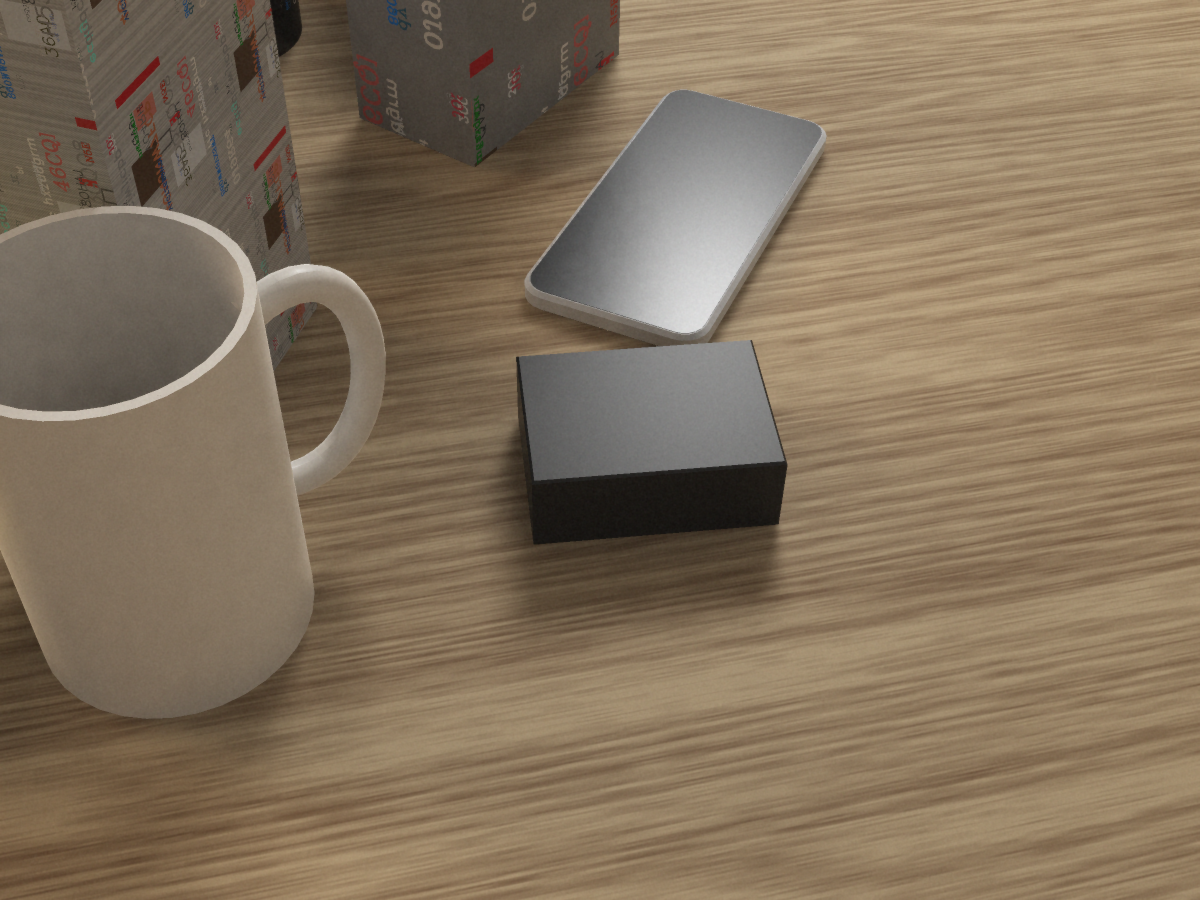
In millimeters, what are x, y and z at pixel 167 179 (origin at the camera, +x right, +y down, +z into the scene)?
(-118, -74, 413)

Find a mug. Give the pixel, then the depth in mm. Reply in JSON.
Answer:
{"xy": [172, 476], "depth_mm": 353}

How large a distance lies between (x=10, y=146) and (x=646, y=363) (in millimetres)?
193

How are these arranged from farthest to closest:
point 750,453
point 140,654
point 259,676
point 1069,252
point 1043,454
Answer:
point 1069,252, point 1043,454, point 750,453, point 259,676, point 140,654

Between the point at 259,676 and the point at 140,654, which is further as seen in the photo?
the point at 259,676

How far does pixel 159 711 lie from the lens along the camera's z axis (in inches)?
16.15

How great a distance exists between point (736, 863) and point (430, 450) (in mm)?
170

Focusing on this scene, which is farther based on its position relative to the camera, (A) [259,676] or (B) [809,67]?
(B) [809,67]

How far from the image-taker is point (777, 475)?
0.448 m

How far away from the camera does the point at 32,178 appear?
39.4 centimetres

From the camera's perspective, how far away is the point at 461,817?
1.289ft

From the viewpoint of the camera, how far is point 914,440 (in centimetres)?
49.1

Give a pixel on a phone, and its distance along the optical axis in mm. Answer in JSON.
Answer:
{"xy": [677, 220], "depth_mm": 557}

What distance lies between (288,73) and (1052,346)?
33.1cm

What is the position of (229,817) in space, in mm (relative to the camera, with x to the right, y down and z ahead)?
(-96, 95, 392)

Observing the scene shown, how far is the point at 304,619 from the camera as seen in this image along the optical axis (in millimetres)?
431

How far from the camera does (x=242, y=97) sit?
0.444 m

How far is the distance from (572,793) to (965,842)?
0.335ft

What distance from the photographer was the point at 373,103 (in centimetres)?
60.2
